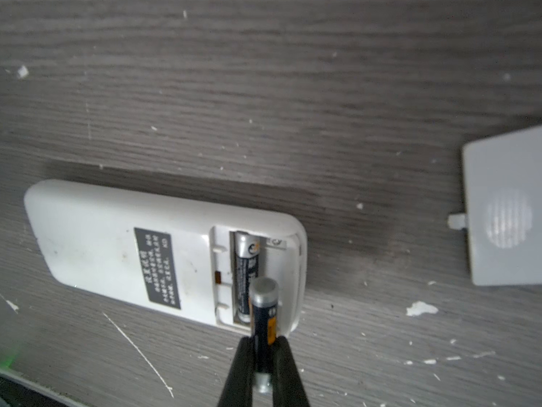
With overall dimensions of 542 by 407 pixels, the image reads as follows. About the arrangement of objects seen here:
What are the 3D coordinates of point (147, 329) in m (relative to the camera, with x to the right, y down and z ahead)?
(-0.078, 0.075, 0.150)

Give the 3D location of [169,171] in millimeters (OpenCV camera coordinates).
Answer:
(-44, -13, 104)

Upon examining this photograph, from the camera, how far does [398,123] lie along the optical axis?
0.08 metres

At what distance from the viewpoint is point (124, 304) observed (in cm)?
14.6

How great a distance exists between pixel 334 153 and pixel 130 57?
82mm

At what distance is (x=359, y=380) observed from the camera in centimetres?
12.2

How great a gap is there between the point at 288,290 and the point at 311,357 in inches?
2.22

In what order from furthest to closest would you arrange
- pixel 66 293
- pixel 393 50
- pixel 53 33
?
pixel 66 293 → pixel 53 33 → pixel 393 50

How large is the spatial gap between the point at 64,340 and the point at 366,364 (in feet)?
0.72

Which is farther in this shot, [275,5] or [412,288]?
[412,288]

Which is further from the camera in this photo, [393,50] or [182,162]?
[182,162]

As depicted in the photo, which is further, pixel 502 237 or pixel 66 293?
pixel 66 293

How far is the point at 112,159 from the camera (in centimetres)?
10.9

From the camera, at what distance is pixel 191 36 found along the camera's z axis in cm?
8.3

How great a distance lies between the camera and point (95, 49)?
0.09 metres

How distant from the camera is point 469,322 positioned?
0.318ft

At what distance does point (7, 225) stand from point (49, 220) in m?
0.07

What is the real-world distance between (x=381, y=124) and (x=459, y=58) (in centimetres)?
2.4

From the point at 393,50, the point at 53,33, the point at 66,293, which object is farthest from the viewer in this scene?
the point at 66,293

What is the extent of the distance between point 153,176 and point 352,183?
84mm

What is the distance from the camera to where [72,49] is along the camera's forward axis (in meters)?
0.09

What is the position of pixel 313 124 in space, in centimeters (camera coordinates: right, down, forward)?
(1.4, -2.5, 8.4)

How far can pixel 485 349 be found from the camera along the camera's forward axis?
0.327 ft
